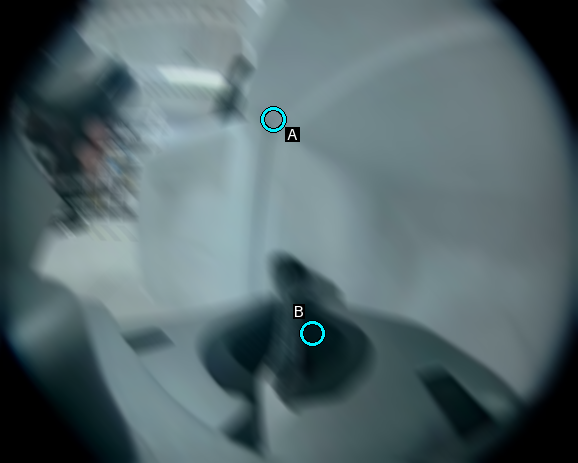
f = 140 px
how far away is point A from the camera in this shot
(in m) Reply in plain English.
Estimated at 0.113 m.
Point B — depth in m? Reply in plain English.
It's 0.059 m away.
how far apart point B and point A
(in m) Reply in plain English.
That's roughly 0.172 m.
